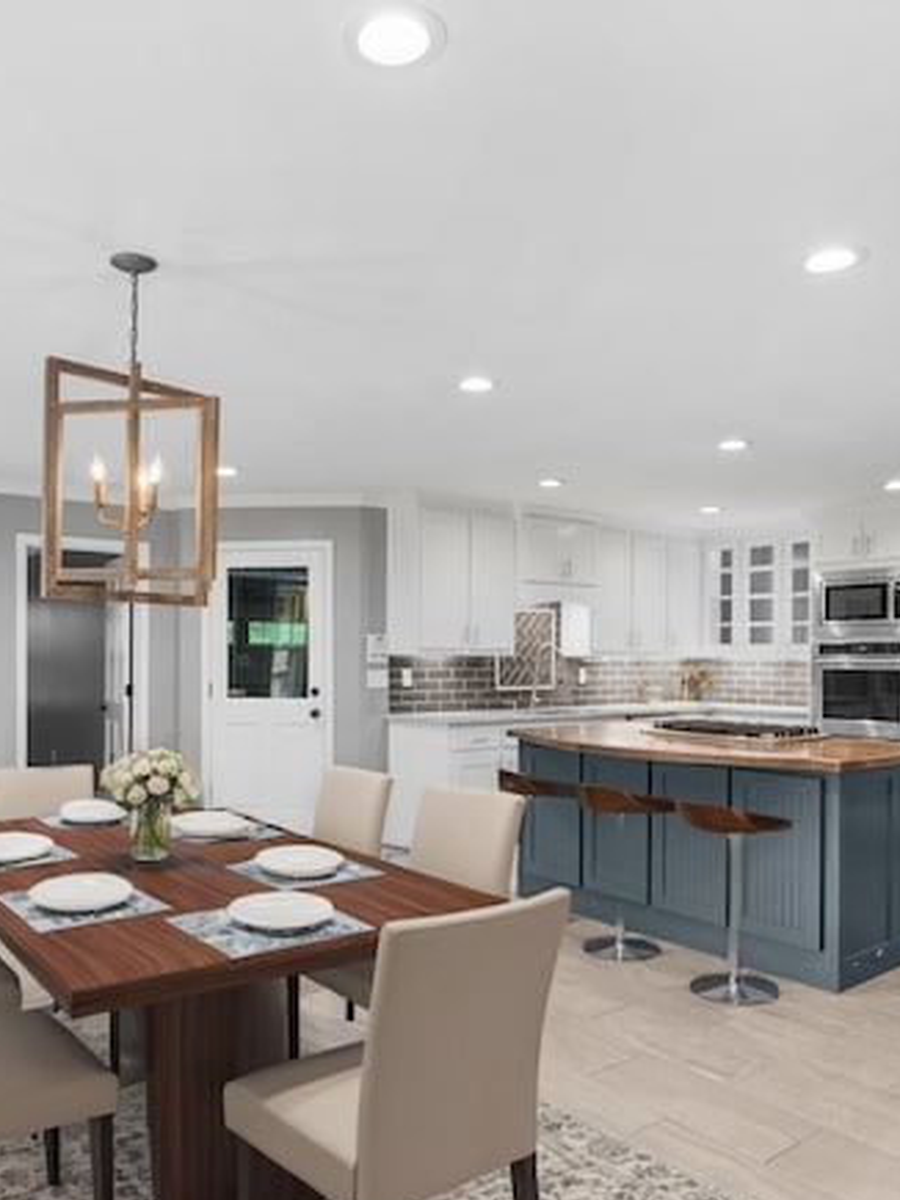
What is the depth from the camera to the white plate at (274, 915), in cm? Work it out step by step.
Edges: (226, 912), (336, 912)
Physical size parallel to the image plane ≈ 24.8 cm
Apparent size = 336 − 226 = 110 px
Focal length ≈ 1010 px
Depth = focal length × physical size / apparent size = 1010 × 24.8 / 110 = 227.7 cm
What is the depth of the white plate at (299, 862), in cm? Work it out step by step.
Edges: (253, 861), (346, 861)
Physical size parallel to the image plane ≈ 25.5 cm
Apparent size = 346 − 253 = 93 px
Depth = focal length × physical size / apparent size = 1010 × 25.5 / 93 = 276.9 cm
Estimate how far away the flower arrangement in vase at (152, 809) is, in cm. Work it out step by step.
Edges: (149, 748), (148, 861)
Physical size parallel to the image plane ≈ 31.9 cm
Apparent size = √((149 − 148)² + (861 − 748)²) = 113 px
Depth = focal length × physical size / apparent size = 1010 × 31.9 / 113 = 285.1 cm
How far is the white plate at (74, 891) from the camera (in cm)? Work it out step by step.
Edges: (28, 899), (133, 889)
Physical size parallel to the image plane ≈ 25.2 cm
Apparent size = √((133 − 28)² + (899 − 889)²) = 105 px
Depth = focal length × physical size / apparent size = 1010 × 25.2 / 105 = 242.4 cm
